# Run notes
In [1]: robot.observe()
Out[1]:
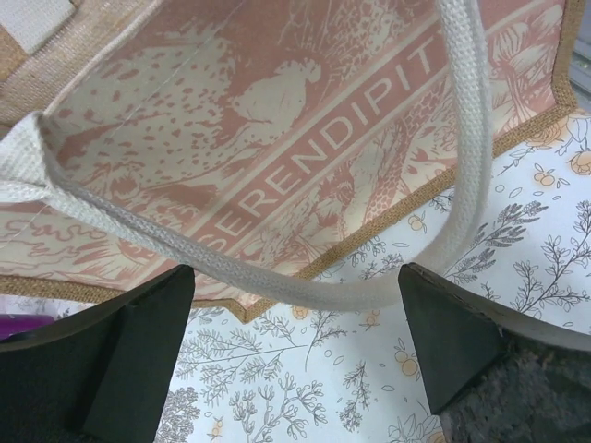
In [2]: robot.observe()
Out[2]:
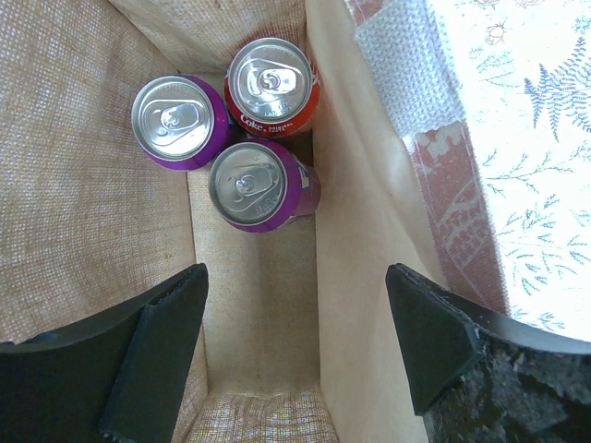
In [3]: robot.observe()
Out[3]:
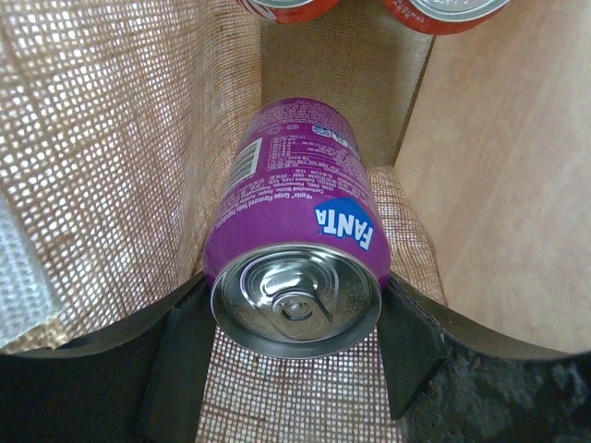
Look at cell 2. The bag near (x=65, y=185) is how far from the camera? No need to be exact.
20 centimetres

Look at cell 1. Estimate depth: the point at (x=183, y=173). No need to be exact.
19 centimetres

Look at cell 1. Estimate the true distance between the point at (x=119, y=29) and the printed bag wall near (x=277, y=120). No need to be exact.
12 centimetres

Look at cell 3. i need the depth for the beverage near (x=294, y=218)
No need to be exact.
11 centimetres

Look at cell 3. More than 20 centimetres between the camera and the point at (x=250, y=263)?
no

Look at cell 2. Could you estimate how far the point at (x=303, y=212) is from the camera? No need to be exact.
29 centimetres

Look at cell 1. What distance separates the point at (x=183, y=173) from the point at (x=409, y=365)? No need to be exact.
22 centimetres

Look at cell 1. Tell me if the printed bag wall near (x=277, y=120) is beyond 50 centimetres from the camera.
no

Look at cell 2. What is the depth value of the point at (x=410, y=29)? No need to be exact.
10 centimetres

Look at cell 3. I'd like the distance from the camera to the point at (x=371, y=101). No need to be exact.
26 centimetres

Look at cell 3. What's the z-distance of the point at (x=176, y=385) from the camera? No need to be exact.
9 centimetres

